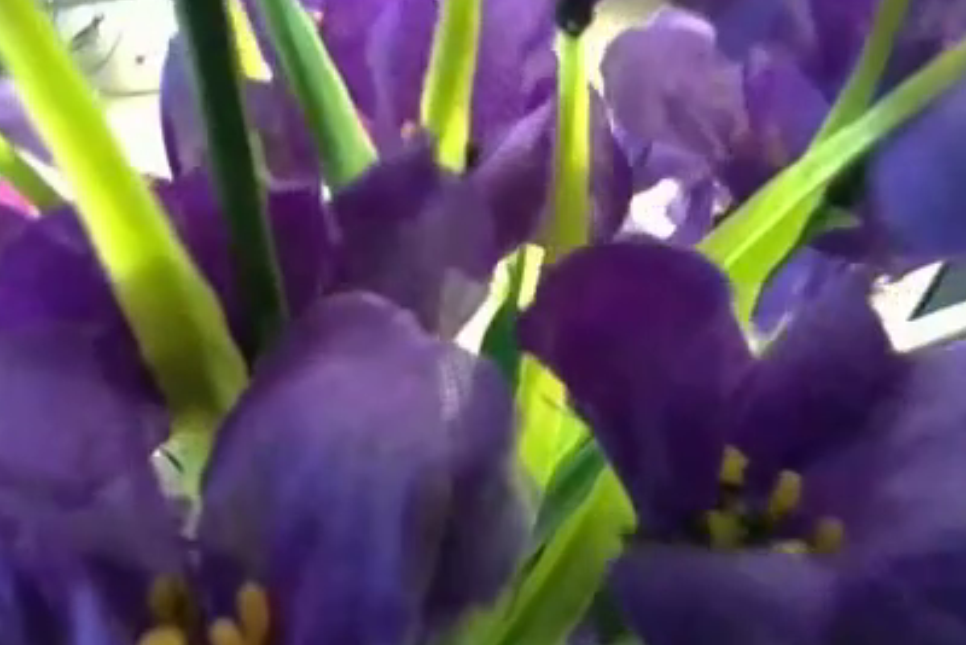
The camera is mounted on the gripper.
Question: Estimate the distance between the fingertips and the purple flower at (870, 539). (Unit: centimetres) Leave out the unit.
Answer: 5.8

